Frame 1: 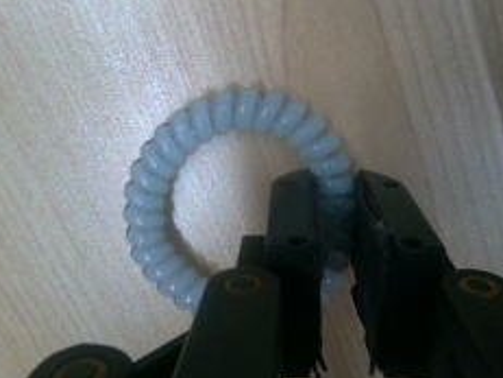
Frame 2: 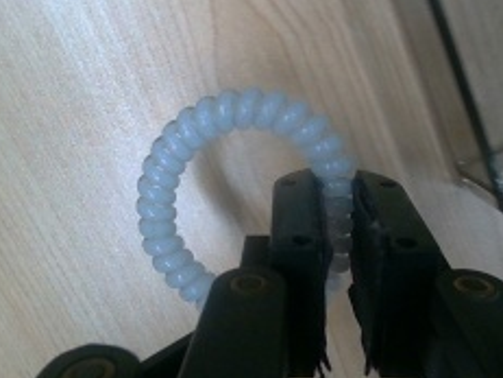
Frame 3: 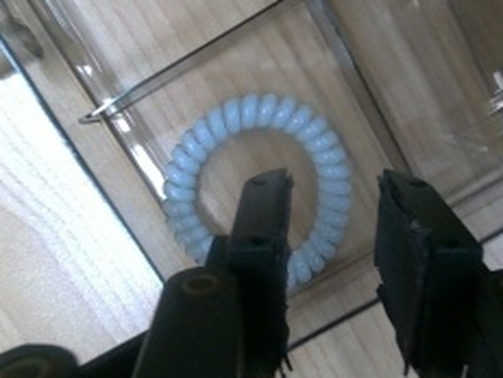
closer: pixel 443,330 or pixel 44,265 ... pixel 443,330
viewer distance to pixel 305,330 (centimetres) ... 14.7
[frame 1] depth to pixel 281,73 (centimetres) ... 10.0
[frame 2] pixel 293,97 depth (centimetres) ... 13.6
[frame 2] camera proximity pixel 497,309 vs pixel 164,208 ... pixel 497,309
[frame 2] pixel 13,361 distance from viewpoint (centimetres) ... 16.0
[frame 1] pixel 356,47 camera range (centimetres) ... 9.8
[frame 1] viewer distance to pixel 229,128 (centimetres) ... 10.3
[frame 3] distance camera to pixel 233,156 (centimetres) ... 13.6
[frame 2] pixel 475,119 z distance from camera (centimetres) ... 10.6
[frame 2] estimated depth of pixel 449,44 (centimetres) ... 10.3
